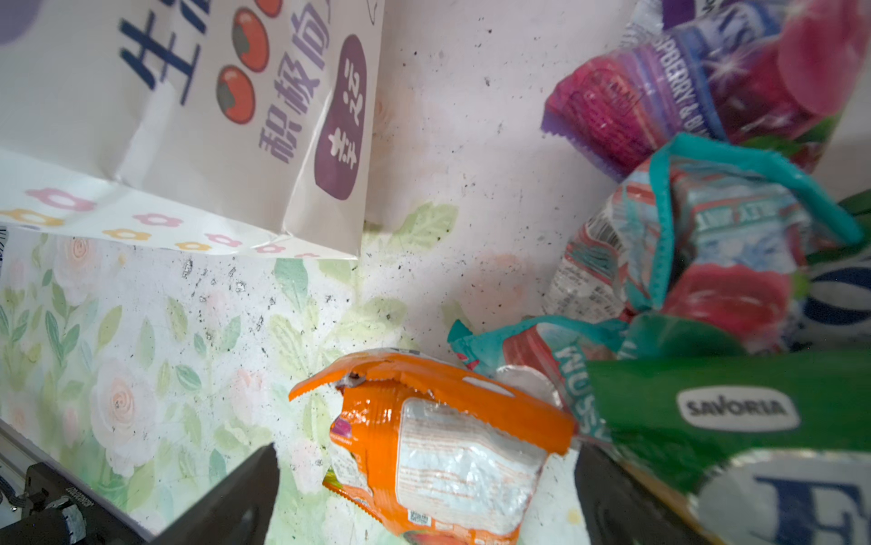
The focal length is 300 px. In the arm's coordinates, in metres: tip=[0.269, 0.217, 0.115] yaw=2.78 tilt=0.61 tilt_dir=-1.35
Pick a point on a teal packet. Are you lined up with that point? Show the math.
Teal packet: at (707, 236)
Spot straight below the gripper: (444, 433)
Offset right in the picture ≈ 0.079 m
Offset up in the picture ≈ 0.064 m
Picture right, in the arm's axes = (cos(yaw), sin(yaw)) = (cos(2.78), sin(2.78)) = (-0.935, 0.354)
Picture up, in the arm's axes = (-sin(yaw), cos(yaw)) = (-0.354, -0.935)
Move = offset right × picture right + offset up × picture up = 0.079 × (-0.935, 0.354) + 0.064 × (-0.354, -0.935) = (-0.097, -0.032) m
Goal = tip + move = (0.269, 0.217) + (-0.097, -0.032) = (0.172, 0.185) m
Length of the move = √((-0.097)² + (-0.032)²) = 0.102 m
Lined up (within 0.02 m)? 0.102 ≥ 0.02, so no
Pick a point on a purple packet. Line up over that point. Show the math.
Purple packet: at (683, 85)
Spot straight below the gripper: (444, 433)
Offset right in the picture ≈ 0.080 m
Offset up in the picture ≈ 0.114 m
Picture right, in the arm's axes = (cos(yaw), sin(yaw)) = (cos(2.78), sin(2.78)) = (-0.935, 0.354)
Picture up, in the arm's axes = (-sin(yaw), cos(yaw)) = (-0.354, -0.935)
Move = offset right × picture right + offset up × picture up = 0.080 × (-0.935, 0.354) + 0.114 × (-0.354, -0.935) = (-0.115, -0.078) m
Goal = tip + move = (0.269, 0.217) + (-0.115, -0.078) = (0.154, 0.139) m
Length of the move = √((-0.115)² + (-0.078)²) = 0.139 m
Lined up before moving (within 0.02 m)? 0.139 ≥ 0.02, so no
